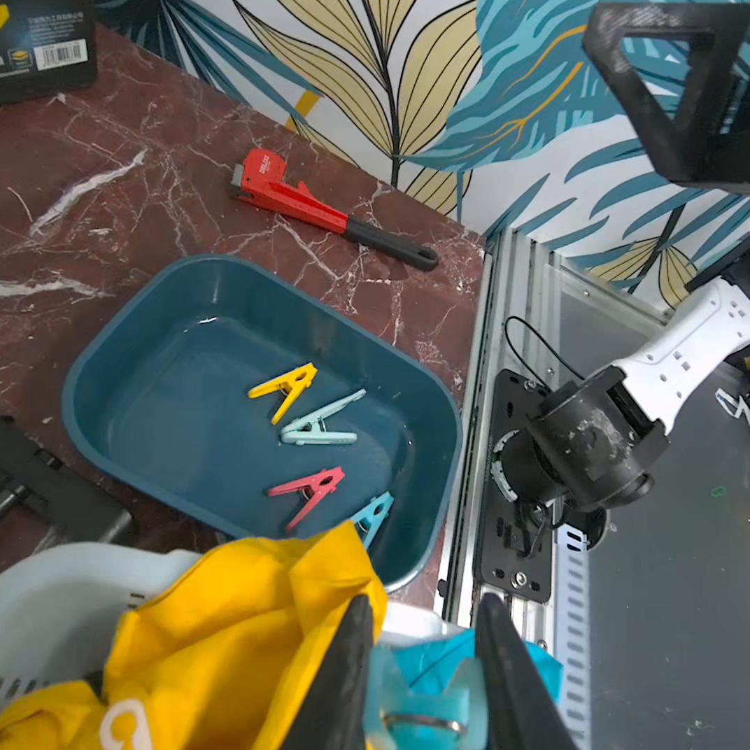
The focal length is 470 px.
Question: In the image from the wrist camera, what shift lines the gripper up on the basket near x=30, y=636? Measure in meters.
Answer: left by 0.169; down by 0.108

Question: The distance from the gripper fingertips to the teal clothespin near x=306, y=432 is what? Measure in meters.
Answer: 0.297

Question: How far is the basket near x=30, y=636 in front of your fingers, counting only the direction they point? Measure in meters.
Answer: 0.065

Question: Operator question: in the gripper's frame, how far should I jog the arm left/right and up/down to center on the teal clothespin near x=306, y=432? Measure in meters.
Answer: left by 0.094; down by 0.140

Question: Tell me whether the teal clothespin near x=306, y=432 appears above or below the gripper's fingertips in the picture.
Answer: above

